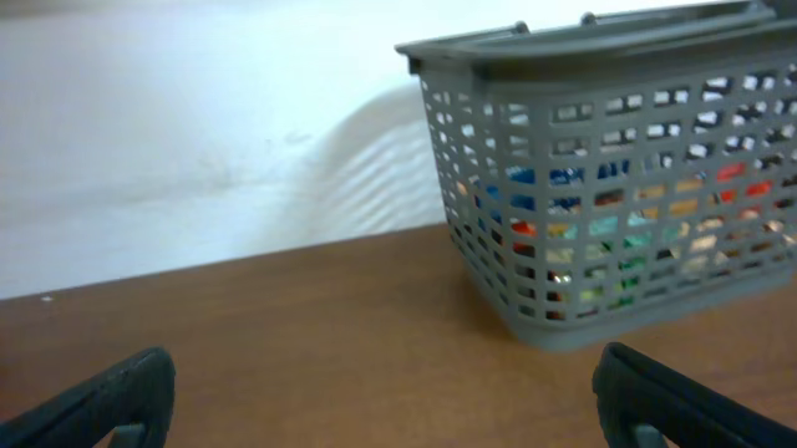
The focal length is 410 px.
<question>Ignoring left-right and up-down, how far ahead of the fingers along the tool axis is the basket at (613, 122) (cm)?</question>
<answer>19.1 centimeters</answer>
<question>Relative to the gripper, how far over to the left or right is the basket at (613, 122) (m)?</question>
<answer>right 0.138 meters</answer>
